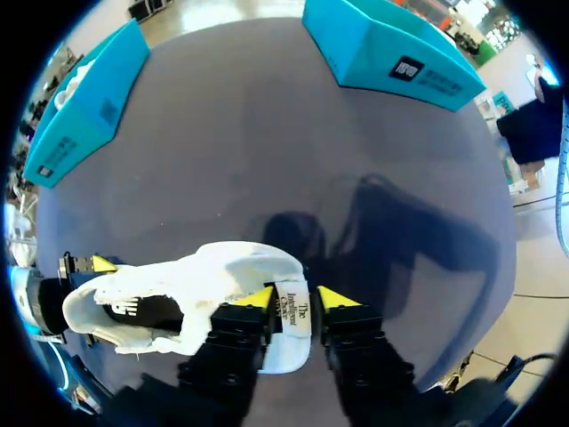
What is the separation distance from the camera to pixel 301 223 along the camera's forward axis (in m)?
0.213

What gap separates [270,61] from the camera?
0.781ft

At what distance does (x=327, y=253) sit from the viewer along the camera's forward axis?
0.213 m

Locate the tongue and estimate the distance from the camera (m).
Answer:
(292,311), 0.129 m

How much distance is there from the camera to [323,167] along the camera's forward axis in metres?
0.224

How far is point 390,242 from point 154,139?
368 millimetres

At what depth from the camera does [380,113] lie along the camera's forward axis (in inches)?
9.88

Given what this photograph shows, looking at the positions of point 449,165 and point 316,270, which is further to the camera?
point 449,165

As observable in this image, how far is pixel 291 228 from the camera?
210mm

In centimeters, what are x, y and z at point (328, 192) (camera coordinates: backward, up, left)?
(-22.1, 3.1, -3.8)

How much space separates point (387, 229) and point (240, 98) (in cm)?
27.5

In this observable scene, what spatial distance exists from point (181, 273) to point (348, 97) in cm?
33.1

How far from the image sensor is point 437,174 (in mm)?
254

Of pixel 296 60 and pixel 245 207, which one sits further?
pixel 296 60

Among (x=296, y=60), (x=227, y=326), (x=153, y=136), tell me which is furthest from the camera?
(x=296, y=60)

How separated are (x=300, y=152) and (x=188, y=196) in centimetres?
14.7

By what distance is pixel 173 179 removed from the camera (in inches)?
7.78

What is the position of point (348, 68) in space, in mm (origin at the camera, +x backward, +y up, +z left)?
(-208, 226, -77)
